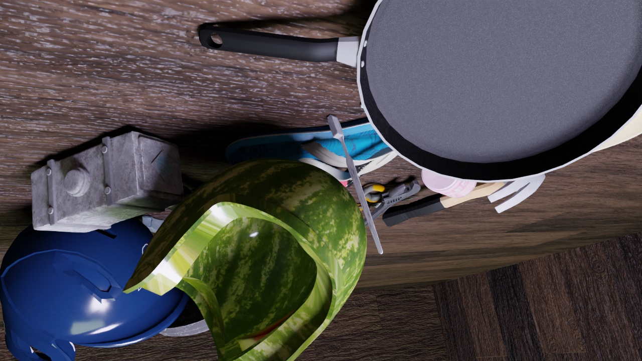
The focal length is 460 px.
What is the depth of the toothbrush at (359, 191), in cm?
51.4
